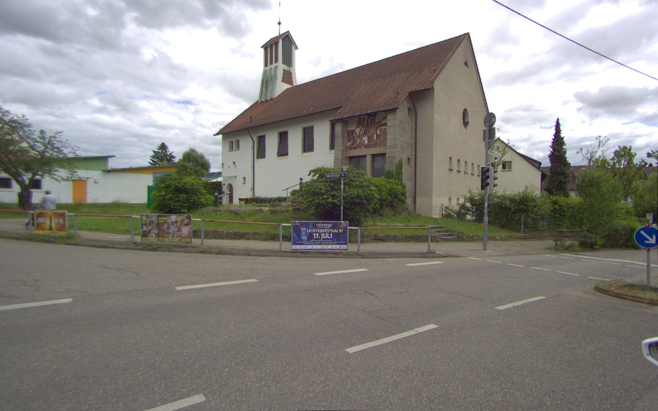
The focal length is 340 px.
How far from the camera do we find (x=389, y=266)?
28.8ft

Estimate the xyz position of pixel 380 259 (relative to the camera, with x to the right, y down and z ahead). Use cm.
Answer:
(147, 148, 1006)

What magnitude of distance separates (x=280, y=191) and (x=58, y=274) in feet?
82.2

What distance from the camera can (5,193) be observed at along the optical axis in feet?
92.3

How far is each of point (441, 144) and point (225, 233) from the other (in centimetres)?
1665

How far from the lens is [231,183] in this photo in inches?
1457

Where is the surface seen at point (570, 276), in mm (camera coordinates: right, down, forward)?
(5786, 1599, 8178)

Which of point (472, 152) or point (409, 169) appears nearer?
point (409, 169)

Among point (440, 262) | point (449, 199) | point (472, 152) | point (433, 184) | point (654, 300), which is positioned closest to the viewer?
point (654, 300)

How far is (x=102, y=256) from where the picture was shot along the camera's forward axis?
8915 mm

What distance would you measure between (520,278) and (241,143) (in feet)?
106

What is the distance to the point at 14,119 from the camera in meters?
23.4

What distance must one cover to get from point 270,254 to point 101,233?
7.89 m

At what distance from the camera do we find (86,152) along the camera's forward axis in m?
32.1

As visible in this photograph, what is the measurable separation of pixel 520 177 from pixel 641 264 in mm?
38988

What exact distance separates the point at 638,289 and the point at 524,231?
44.9ft

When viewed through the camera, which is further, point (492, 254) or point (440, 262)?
point (492, 254)

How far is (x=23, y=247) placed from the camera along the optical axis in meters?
10.00

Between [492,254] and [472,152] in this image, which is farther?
[472,152]

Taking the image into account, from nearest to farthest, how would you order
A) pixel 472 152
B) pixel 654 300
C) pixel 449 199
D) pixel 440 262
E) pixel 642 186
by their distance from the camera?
pixel 654 300
pixel 440 262
pixel 449 199
pixel 472 152
pixel 642 186

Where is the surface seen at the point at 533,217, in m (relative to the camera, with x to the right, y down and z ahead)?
(11.74, 0.54, 19.59)

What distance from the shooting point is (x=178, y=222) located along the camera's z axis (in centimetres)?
1101

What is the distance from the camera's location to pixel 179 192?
651 inches
